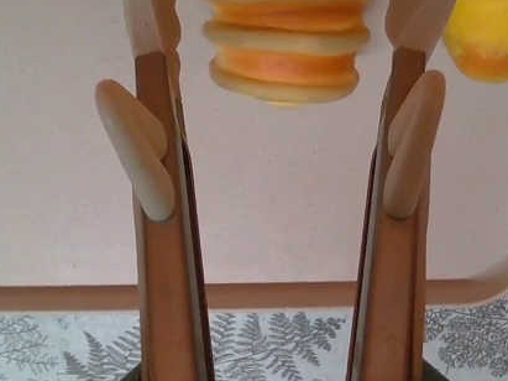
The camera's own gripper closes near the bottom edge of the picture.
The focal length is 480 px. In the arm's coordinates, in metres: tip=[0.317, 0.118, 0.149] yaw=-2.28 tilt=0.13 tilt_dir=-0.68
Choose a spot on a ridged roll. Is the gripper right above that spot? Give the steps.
Ridged roll: pixel (288, 35)
Where the gripper would land: (277, 190)
Offset right in the image: about 0.004 m
Offset up in the image: about 0.066 m
Image right, in the arm's axes = (cos(yaw), sin(yaw)) = (cos(-2.28), sin(-2.28)) = (-0.651, -0.759)
Image up, in the arm's axes = (-sin(yaw), cos(yaw)) = (0.759, -0.651)
Move = offset right * image right + offset up * image up = 0.004 * (-0.651, -0.759) + 0.066 * (0.759, -0.651) = (0.047, -0.046) m
Target = tip + move = (0.317, 0.118) + (0.047, -0.046) = (0.364, 0.072) m
Distance to move = sqrt(0.047^2 + (-0.046)^2) = 0.066 m
Lined up (within 0.02 m)? 0.066 >= 0.02, so no
